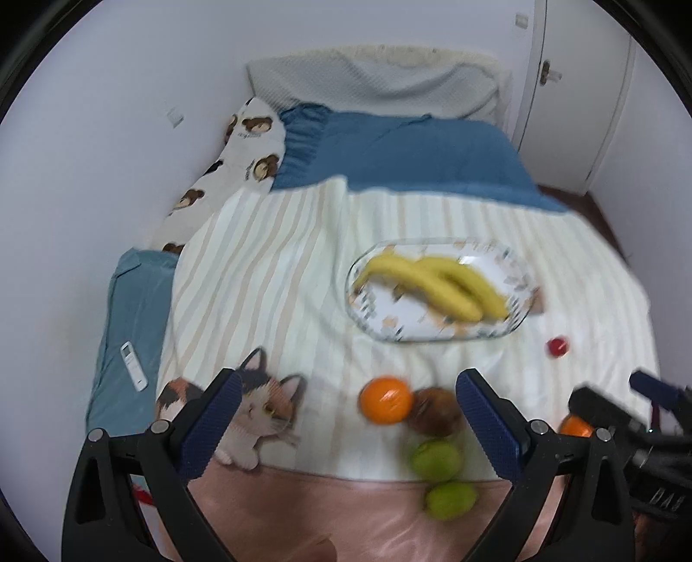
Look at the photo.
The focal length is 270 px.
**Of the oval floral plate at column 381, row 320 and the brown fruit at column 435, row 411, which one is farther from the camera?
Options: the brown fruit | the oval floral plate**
the oval floral plate

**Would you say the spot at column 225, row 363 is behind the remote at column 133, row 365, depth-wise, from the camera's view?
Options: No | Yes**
No

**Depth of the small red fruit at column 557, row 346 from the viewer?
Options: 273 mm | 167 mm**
273 mm

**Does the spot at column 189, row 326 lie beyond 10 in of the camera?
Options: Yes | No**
Yes

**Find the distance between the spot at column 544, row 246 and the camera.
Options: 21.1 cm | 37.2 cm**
37.2 cm

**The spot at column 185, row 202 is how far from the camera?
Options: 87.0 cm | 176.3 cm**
87.0 cm

